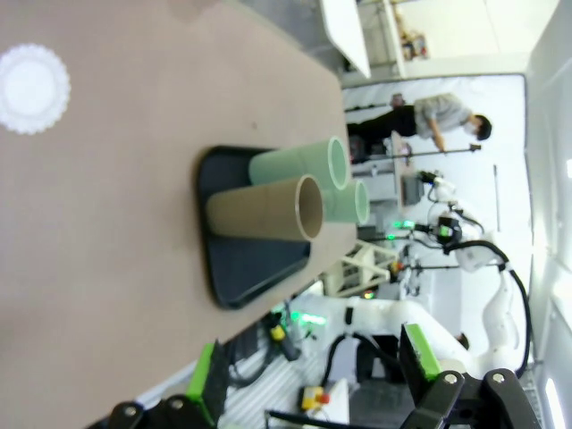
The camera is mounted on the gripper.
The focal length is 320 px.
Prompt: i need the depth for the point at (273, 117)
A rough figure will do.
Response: ~0.7m

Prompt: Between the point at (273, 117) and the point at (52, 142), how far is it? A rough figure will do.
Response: ~0.5m

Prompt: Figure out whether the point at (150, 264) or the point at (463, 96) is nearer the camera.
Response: the point at (150, 264)

